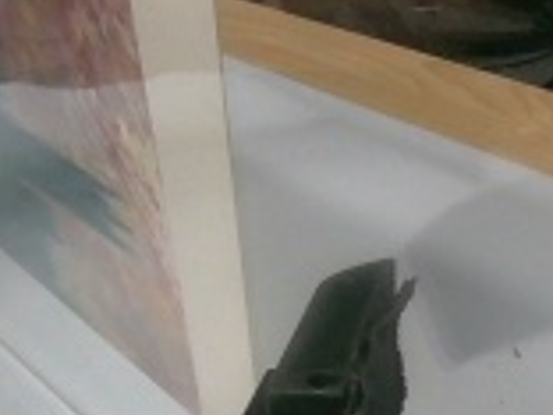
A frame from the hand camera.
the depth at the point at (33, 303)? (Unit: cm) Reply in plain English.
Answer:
In this image, the depth of the point at (33, 303) is roughly 32.7 cm.
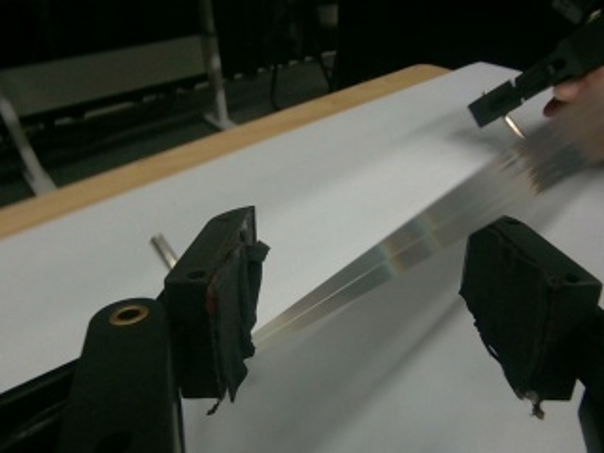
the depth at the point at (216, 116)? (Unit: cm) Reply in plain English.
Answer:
In this image, the depth of the point at (216, 116) is roughly 188.8 cm.
